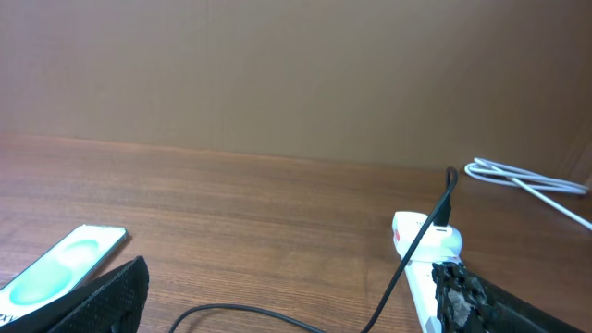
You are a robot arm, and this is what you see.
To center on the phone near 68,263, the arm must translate left.
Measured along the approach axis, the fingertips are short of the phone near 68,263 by one hundred eighty-three millimetres.
